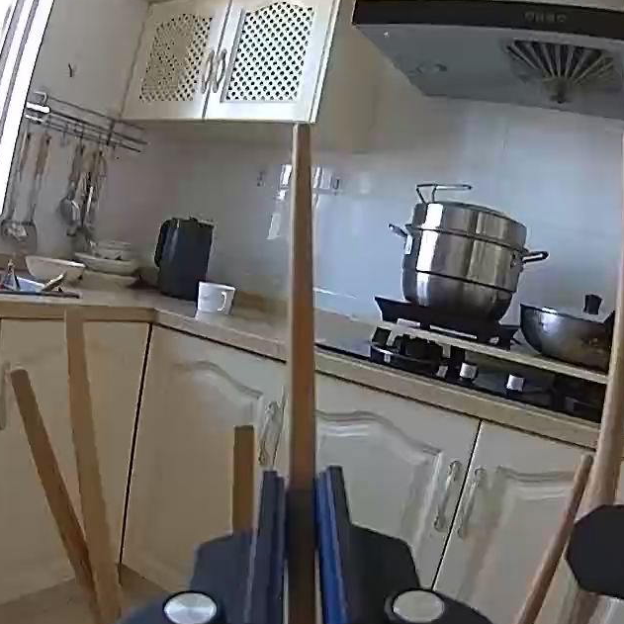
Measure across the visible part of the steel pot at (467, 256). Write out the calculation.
Physical size ≈ 28.6 cm
Opposite edges: (409, 224), (513, 295)
Size in pixels = √((513 − 409)² + (295 − 224)²) = 126 px
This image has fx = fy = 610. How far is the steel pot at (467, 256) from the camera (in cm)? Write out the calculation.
Depth = focal length × physical size ÷ size in pixels = 610 × 28.6 ÷ 126 = 138.5 cm
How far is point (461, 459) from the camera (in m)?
1.07
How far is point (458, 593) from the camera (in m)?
1.07
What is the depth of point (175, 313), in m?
1.42
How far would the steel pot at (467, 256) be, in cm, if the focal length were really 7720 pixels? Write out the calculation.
Depth = focal length × physical size ÷ size in pixels = 7720 × 28.6 ÷ 126 = 1752.3 cm
